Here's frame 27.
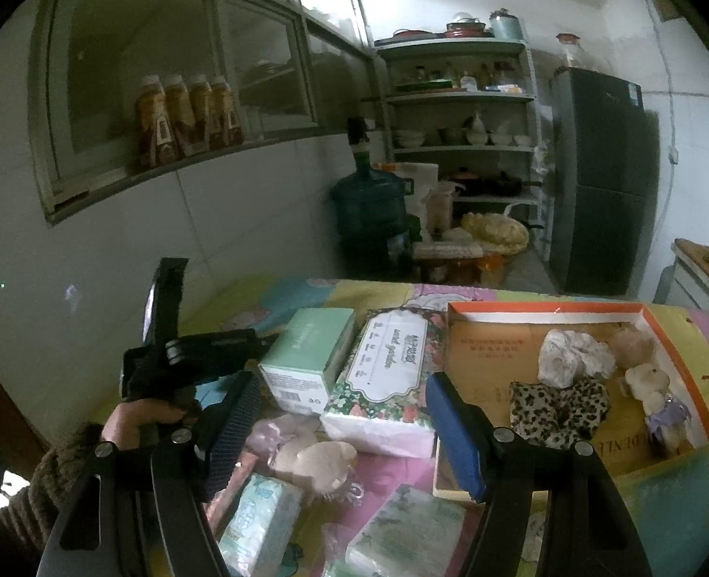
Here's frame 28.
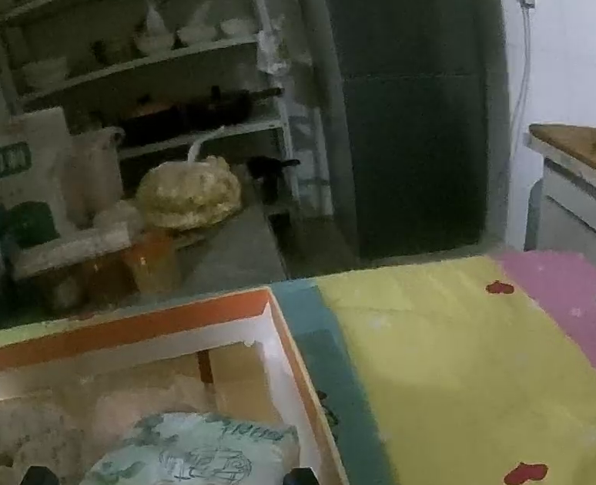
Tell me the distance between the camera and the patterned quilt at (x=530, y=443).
17.3 centimeters.
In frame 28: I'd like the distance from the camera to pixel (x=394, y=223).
191.9 centimeters.
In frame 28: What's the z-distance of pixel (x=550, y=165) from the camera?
90.0 centimeters.
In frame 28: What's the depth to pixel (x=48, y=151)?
110.7 centimeters.
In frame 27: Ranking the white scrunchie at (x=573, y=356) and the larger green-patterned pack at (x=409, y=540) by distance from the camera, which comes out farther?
The white scrunchie.
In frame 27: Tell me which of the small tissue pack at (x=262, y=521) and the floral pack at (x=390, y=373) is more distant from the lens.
The floral pack.
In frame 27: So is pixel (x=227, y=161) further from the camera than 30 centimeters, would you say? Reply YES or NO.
YES.
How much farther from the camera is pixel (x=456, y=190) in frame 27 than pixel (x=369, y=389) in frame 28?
114.1 centimeters.
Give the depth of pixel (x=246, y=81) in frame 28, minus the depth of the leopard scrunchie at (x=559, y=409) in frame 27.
179.9 centimeters.
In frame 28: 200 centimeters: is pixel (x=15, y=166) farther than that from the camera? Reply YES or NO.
NO.
